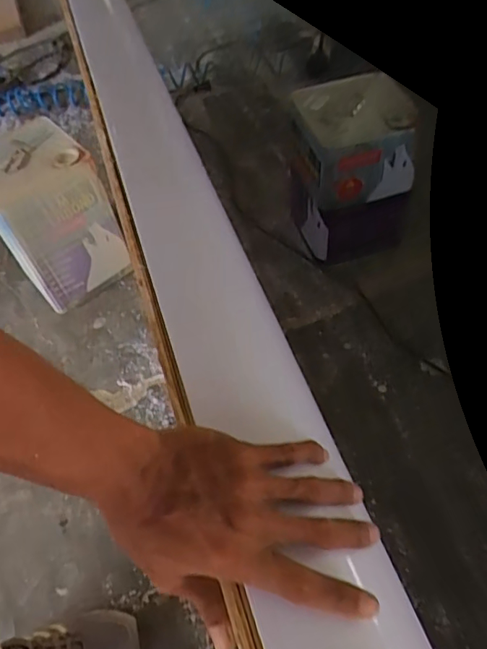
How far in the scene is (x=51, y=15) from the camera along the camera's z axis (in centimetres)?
162.5

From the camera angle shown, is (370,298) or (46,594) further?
(370,298)

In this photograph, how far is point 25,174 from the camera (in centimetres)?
101.5

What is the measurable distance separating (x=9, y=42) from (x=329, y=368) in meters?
1.540

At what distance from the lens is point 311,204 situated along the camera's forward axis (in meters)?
1.083

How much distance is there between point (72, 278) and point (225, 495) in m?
0.981

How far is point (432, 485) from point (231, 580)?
743 mm

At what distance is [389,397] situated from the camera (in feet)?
3.359

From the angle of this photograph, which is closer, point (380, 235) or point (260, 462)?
point (260, 462)

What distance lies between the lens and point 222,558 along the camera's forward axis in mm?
298

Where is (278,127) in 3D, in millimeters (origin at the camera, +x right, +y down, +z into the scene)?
(98, -550, 1423)

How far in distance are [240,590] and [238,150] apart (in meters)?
1.298

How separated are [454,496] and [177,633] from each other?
535 mm

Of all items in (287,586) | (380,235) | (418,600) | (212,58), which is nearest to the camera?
(287,586)

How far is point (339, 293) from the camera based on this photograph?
3.780 feet

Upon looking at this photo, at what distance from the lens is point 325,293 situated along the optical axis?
1.156 metres

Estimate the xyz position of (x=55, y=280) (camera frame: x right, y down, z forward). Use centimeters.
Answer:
(-43.2, -10.1, 117.3)

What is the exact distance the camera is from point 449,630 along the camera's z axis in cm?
79.6

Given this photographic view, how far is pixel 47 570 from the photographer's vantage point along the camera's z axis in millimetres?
914

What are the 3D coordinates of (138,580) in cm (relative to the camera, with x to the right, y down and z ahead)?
(-18.5, 45.1, 89.7)

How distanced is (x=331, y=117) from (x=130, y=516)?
0.874 m

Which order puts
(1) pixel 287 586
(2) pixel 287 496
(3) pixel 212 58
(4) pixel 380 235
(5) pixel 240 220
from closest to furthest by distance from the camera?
1. (1) pixel 287 586
2. (2) pixel 287 496
3. (4) pixel 380 235
4. (5) pixel 240 220
5. (3) pixel 212 58

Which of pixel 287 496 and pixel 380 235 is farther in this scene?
pixel 380 235
